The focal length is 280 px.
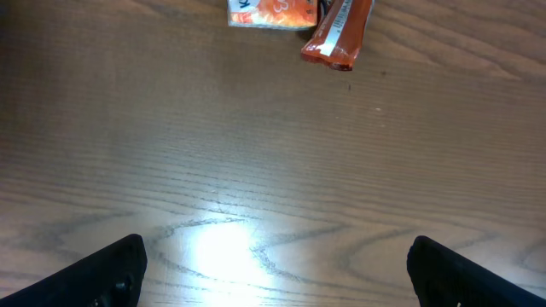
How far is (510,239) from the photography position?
33.5cm

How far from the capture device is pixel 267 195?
0.282 m

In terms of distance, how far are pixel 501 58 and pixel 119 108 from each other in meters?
0.384

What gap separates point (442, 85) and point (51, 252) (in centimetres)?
42.2

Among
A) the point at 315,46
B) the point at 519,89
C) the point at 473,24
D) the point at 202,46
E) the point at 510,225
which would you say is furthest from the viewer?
the point at 510,225

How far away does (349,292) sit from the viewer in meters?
0.317

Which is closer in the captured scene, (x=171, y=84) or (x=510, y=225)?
(x=171, y=84)

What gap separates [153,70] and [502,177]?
39.1cm

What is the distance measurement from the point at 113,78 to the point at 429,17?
30.2 cm

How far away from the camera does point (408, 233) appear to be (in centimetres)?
31.3

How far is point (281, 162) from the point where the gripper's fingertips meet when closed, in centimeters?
18.4

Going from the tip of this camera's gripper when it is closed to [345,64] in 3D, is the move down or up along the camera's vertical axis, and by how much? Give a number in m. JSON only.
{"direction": "up", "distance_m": 0.109}

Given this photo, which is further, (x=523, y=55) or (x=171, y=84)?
(x=523, y=55)

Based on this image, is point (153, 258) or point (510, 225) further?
point (510, 225)

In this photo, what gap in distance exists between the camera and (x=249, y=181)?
0.276 m

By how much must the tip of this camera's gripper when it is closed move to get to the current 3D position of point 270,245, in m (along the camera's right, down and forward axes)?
(-0.003, 0.062, 0.197)

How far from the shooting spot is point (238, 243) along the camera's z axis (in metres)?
0.287

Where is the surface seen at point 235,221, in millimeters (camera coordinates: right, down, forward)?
(-41, 68, 282)

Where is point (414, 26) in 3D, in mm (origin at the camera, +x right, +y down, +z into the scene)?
(136, -125, 269)

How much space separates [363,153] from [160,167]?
20.1cm

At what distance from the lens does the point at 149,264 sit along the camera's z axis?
0.914 feet

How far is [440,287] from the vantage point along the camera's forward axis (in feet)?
0.260

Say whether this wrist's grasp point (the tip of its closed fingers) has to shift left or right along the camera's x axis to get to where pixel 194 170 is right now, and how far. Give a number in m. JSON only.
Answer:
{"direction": "left", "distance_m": 0.077}

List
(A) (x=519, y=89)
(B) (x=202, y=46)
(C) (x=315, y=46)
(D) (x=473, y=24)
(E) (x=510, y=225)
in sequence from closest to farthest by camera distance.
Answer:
(C) (x=315, y=46), (B) (x=202, y=46), (D) (x=473, y=24), (A) (x=519, y=89), (E) (x=510, y=225)

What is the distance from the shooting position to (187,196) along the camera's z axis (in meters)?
0.270

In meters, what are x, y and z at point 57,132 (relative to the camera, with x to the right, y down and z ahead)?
(-0.193, -0.019, 0.243)

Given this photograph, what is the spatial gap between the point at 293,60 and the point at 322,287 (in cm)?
24.7
